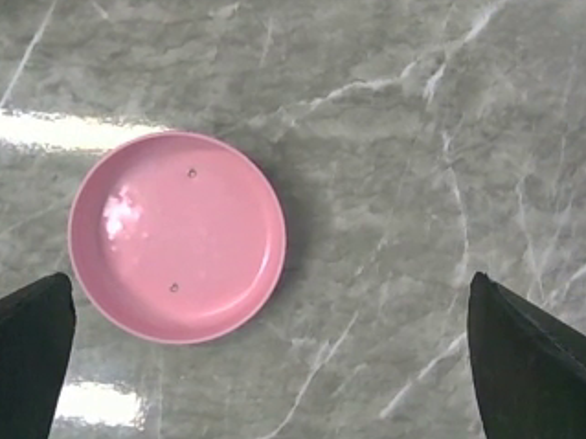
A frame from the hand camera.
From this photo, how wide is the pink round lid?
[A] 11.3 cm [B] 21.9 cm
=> A
